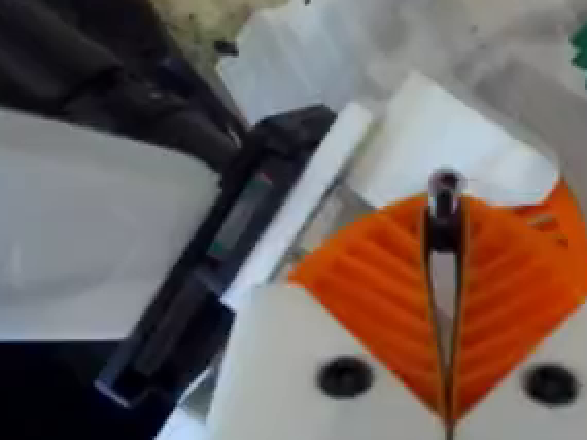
1. how far away is point [225, 245] from the camera in this shot
It's about 22.2 cm away.
2. From where this photo was taken, how far away is point [277, 212]?
Estimated at 21.5 cm.
3. Compare point [239, 408] with point [398, 186]: which one is closer to the camera?
Point [239, 408], it seems.
